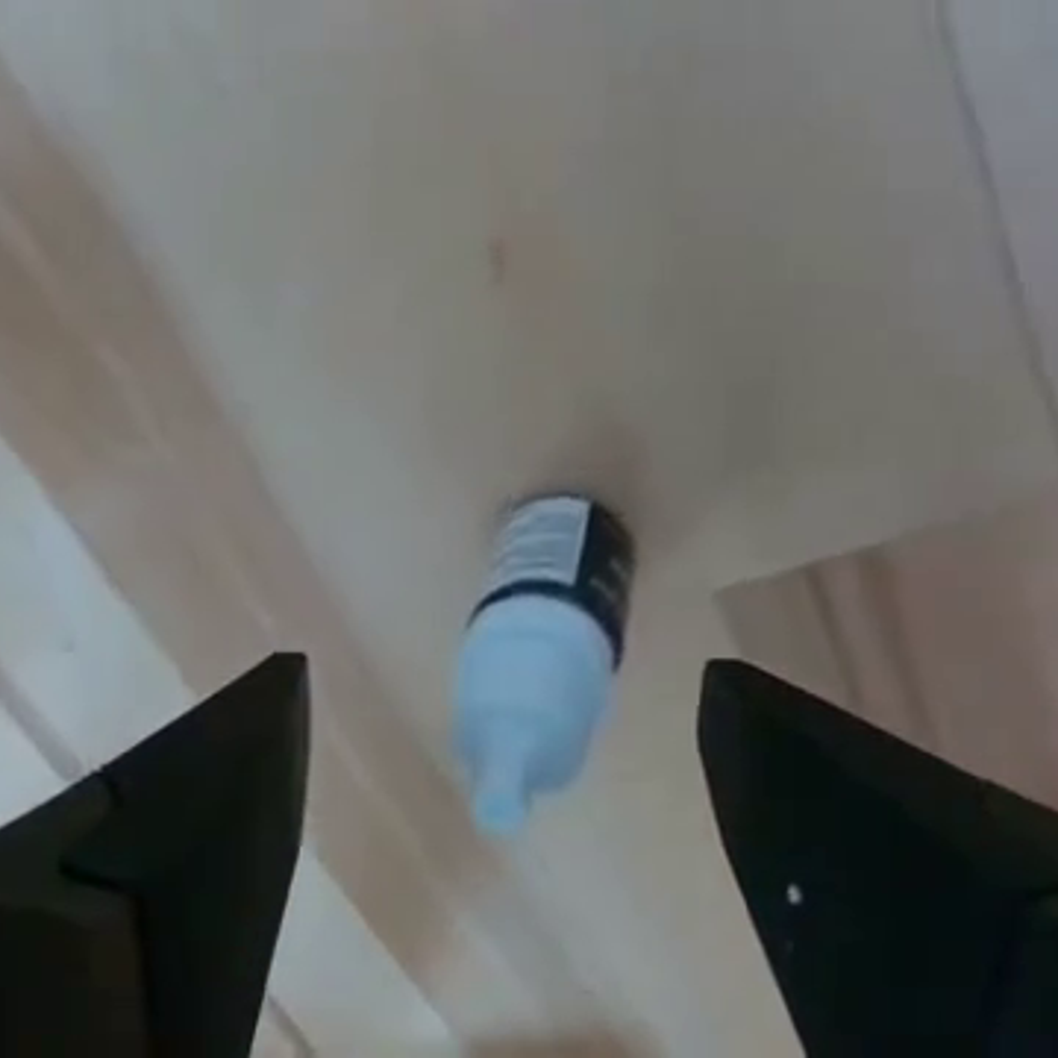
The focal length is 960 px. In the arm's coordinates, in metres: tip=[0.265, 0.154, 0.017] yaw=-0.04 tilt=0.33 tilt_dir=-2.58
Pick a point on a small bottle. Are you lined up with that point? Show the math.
Small bottle: at (542, 639)
Spot straight below the gripper: (512, 693)
Gap right in the picture ≈ 0.003 m
Gap up in the picture ≈ 0.010 m
Picture right, in the arm's axes = (cos(yaw), sin(yaw)) = (cos(-0.04), sin(-0.04)) = (0.999, -0.040)
Picture up, in the arm's axes = (-sin(yaw), cos(yaw)) = (0.040, 0.999)
Move = gap right × picture right + gap up × picture up = 0.003 × (0.999, -0.040) + 0.010 × (0.040, 0.999) = (0.003, 0.010) m
Target = tip + move = (0.265, 0.154) + (0.003, 0.010) = (0.268, 0.164) m
Length of the move = √(0.003² + 0.010²) = 0.010 m
Lined up (within 0.02 m)? 0.010 < 0.02, so yes
